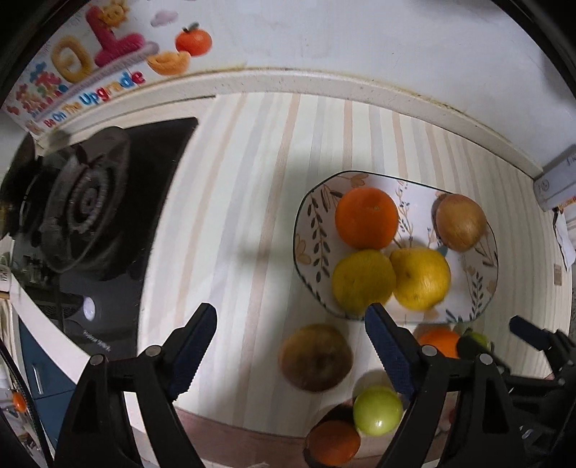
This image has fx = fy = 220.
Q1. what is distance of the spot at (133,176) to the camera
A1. 10.3 inches

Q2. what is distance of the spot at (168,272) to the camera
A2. 9.2 inches

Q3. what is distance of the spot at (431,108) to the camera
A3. 9.8 inches

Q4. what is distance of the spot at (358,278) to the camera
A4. 6.6 inches

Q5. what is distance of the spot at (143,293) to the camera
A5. 9.0 inches

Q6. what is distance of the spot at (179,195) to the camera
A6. 10.1 inches

